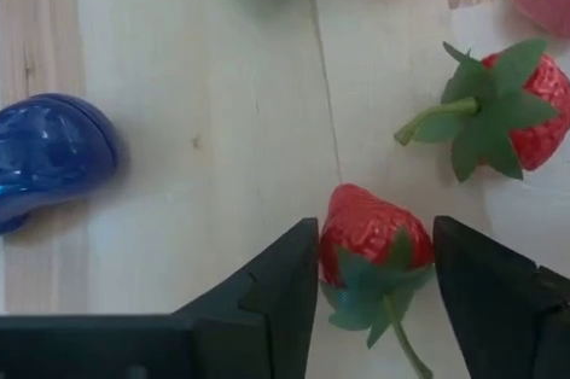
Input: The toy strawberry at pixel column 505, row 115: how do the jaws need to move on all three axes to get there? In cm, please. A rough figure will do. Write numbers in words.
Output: right by three centimetres, then up by three centimetres, then back by zero centimetres
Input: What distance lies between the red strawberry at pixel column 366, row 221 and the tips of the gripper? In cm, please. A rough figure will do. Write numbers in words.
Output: one centimetre
